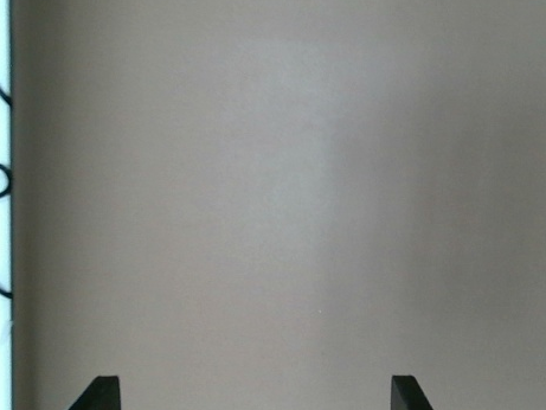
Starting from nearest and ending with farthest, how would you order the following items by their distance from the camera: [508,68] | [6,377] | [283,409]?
1. [508,68]
2. [283,409]
3. [6,377]

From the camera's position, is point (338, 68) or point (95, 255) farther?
point (95, 255)

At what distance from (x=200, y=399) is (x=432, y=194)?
1.098 feet

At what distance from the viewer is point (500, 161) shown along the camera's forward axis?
427mm

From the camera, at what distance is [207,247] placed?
19.18 inches

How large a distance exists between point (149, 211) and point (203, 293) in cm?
10.4

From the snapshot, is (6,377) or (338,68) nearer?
(338,68)

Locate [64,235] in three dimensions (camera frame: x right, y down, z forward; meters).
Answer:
(-0.231, 0.034, 0.514)

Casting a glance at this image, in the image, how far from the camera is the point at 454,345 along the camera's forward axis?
0.455m

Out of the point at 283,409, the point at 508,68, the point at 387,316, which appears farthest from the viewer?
the point at 283,409

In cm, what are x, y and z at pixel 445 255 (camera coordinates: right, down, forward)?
(17.0, 5.0, 44.6)

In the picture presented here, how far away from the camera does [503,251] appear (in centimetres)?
43.6

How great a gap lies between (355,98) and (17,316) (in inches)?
17.78

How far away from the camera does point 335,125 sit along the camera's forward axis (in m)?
0.450

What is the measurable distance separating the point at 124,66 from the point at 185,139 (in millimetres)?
98

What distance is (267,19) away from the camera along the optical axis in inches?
17.68

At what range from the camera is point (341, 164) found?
453mm

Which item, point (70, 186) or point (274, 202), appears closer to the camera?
point (274, 202)

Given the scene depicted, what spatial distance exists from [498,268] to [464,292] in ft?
0.128

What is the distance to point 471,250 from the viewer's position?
441 mm

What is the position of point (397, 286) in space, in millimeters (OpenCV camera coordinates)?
(125, 82, 458)

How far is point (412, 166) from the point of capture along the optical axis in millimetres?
442

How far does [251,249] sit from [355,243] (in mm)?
107
